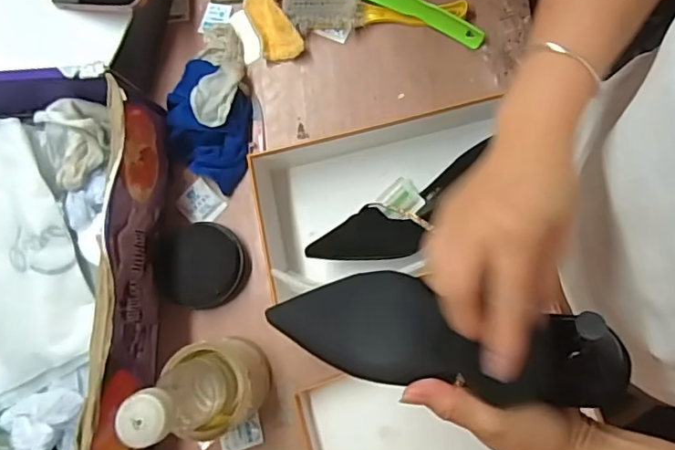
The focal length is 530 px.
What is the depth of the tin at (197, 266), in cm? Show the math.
Edge pixels: (155, 266), (251, 266)
Real span ≈ 10.7 cm
Span in pixels = 251 − 155 = 96 px
Distance = focal length × real span / span in pixels = 530 × 10.7 / 96 = 59.1 cm
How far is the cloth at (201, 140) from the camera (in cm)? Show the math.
Edge pixels: (209, 60), (210, 180)
Real span ≈ 14.3 cm
Span in pixels = √((210 − 209)² + (180 − 60)²) = 120 px
Distance = focal length × real span / span in pixels = 530 × 14.3 / 120 = 63.2 cm
